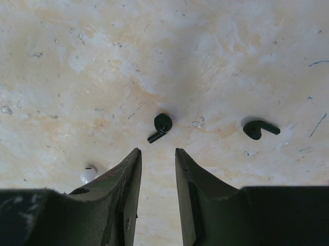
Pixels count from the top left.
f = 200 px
How far to the left or right of where the gripper is pointing is the black earbud located at (161, 126), in cm?
Answer: right: 0.2
What distance along the pointing axis separates the jaws from the black earbud located at (161, 126), in cm?
Answer: 2.8
